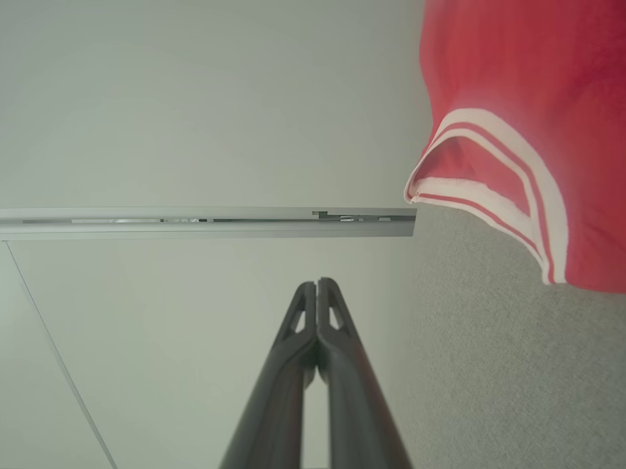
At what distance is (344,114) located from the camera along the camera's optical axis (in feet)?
2.341

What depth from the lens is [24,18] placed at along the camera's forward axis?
646mm

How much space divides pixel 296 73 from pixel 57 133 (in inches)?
21.75

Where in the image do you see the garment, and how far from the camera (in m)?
[563, 131], 0.145 m

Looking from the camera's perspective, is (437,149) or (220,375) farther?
(220,375)

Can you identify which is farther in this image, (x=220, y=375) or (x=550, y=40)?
(x=220, y=375)

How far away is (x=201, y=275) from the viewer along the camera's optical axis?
85.9 cm

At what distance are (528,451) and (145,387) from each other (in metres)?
1.135

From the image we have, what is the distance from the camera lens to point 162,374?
3.262 ft

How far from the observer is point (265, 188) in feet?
2.525

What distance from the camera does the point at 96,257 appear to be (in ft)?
2.754

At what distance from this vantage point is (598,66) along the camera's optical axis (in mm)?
127

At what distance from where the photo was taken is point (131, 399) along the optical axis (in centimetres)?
103.7

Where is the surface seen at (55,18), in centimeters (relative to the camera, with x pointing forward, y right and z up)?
(64.8, -51.4, 43.1)

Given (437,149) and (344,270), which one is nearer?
(437,149)

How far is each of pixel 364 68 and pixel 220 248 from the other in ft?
1.741

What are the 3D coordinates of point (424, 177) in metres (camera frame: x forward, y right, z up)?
(0.291, 0.099, 0.051)

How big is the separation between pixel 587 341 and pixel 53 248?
1.062m
